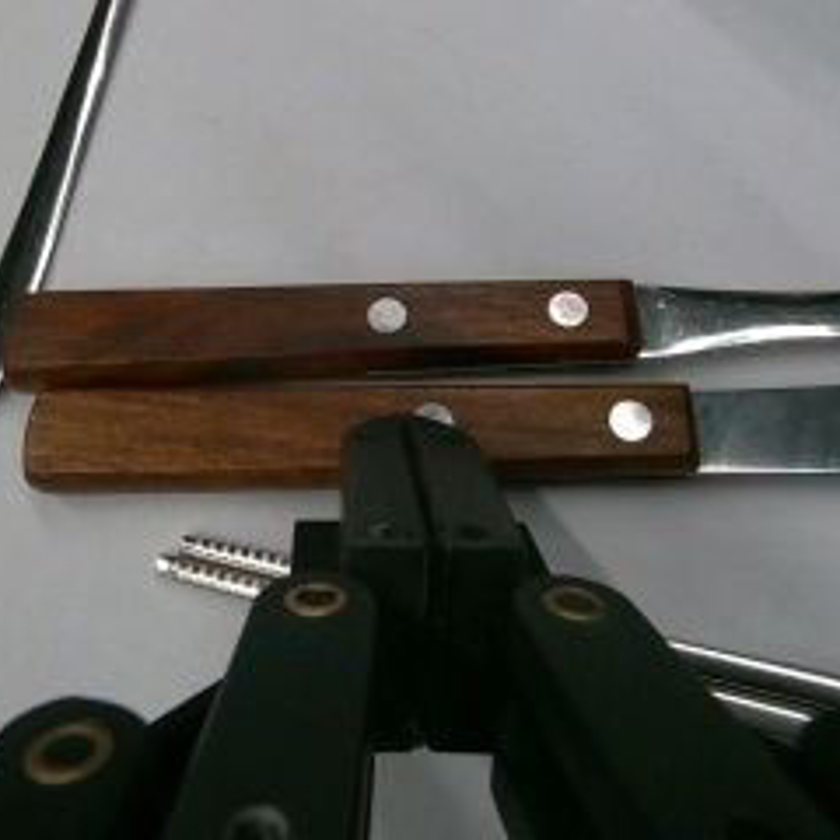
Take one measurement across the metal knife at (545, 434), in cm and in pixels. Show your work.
True size ≈ 1.3 cm
Opposite edges: (545, 388), (546, 482)
Size in the image = √((546 − 545)² + (482 − 388)²) = 94 px
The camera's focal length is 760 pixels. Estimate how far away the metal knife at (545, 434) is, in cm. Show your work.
Distance from the camera = focal length × true size ÷ size in the image = 760 × 1.3 ÷ 94 = 10.5 cm
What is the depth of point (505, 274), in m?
0.125
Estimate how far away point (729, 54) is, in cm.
13.7
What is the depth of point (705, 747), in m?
0.052
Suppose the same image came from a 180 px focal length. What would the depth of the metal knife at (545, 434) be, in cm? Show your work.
Distance from the camera = focal length × true size ÷ size in the image = 180 × 1.3 ÷ 94 = 2.5 cm
